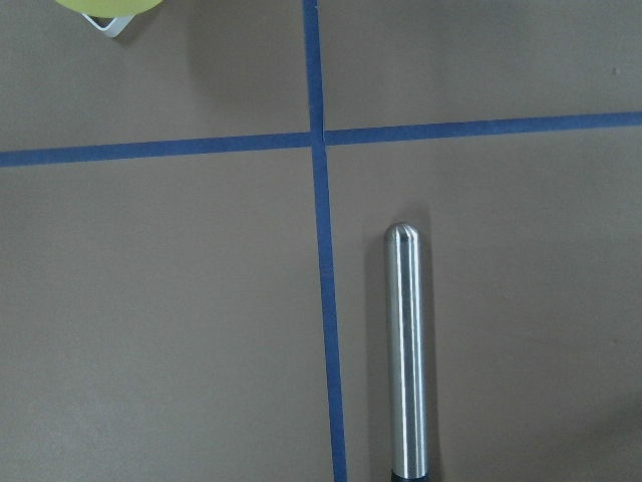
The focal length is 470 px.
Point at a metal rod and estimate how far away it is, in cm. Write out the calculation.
Position in the image: (404, 320)
Edges: (389, 352), (422, 351)
Size in pixels = √((422 − 389)² + (352 − 351)²) = 33 px
True size ≈ 2.3 cm
Distance = focal length × true size ÷ size in pixels = 470 × 2.3 ÷ 33 = 32.8 cm
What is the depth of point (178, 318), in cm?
32.1
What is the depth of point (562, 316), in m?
0.33
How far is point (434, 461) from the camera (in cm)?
34.1
